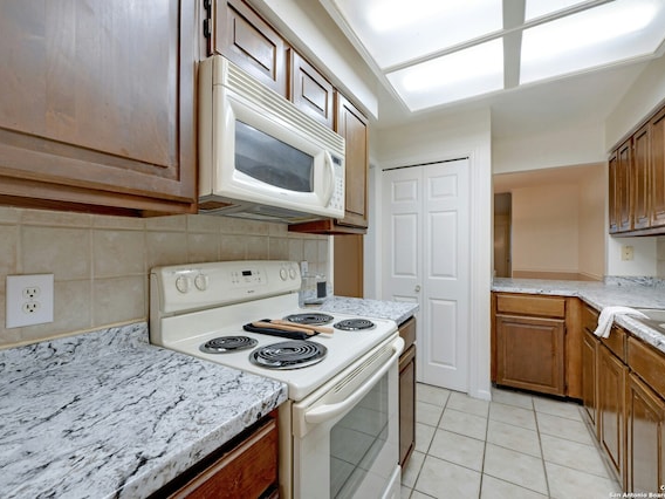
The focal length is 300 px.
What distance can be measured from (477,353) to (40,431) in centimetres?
265

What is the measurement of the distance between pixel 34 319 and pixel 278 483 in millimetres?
742

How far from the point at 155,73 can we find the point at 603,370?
242 centimetres

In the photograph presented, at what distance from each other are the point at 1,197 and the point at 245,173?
54cm

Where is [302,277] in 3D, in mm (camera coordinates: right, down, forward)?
(-176, 164, 1797)

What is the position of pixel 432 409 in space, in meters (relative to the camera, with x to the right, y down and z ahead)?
(0.77, 1.23, 2.31)

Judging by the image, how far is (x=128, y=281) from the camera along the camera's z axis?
97 cm

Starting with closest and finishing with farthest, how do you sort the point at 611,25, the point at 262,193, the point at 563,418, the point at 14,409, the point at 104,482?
the point at 104,482
the point at 14,409
the point at 262,193
the point at 611,25
the point at 563,418

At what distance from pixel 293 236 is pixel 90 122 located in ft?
3.72

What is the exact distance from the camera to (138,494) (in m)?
0.42

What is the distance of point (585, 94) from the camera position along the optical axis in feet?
7.05

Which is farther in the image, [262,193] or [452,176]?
[452,176]

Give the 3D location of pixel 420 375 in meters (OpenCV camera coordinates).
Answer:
(0.80, 1.14, 2.72)

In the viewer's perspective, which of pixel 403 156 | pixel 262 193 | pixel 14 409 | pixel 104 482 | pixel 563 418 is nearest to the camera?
pixel 104 482

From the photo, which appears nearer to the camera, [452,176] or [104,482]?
[104,482]

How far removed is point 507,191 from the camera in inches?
173

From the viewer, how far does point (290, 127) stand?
3.62ft

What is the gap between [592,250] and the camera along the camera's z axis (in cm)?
334

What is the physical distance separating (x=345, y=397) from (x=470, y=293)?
1.98m

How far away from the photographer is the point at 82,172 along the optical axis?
2.04ft

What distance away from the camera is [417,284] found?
8.97 ft

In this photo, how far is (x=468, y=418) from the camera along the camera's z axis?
2.17 m

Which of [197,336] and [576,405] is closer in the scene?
[197,336]
